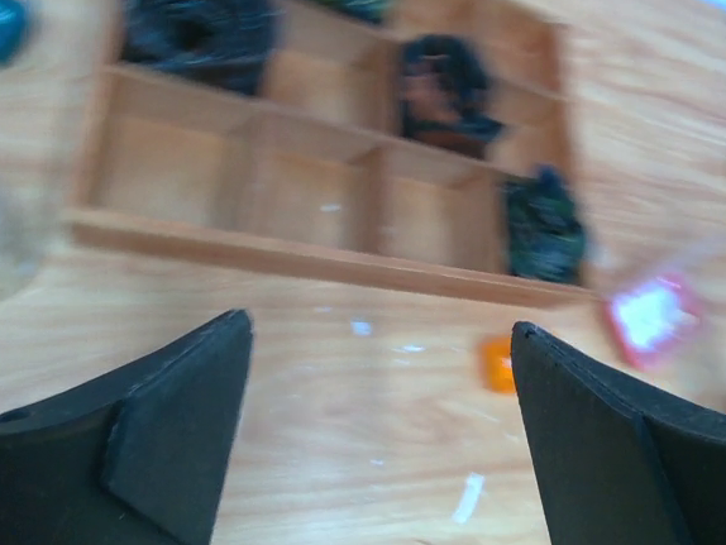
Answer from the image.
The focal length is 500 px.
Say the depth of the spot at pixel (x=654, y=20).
59.9 cm
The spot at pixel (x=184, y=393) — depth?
10.3 cm
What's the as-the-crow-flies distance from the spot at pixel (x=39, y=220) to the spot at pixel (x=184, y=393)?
22.3 cm
